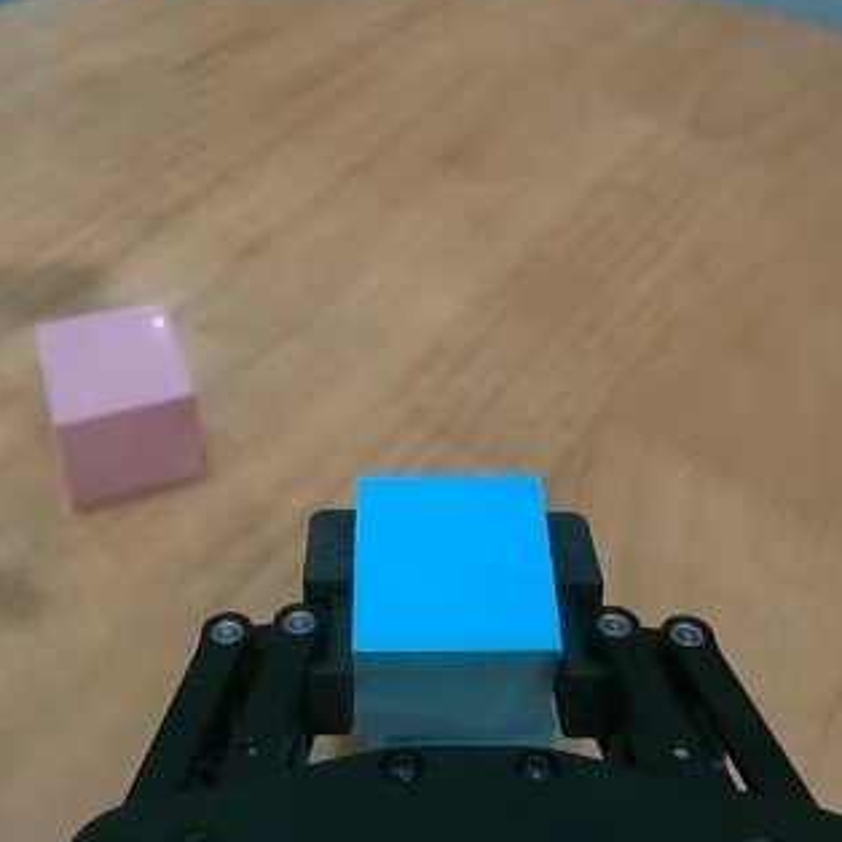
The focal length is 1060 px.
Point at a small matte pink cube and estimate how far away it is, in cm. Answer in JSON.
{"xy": [119, 390], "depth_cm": 22.5}
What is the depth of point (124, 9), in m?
0.41
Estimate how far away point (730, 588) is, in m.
0.23
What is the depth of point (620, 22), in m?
0.42
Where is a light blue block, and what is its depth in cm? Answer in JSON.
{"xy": [459, 636], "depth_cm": 13.7}
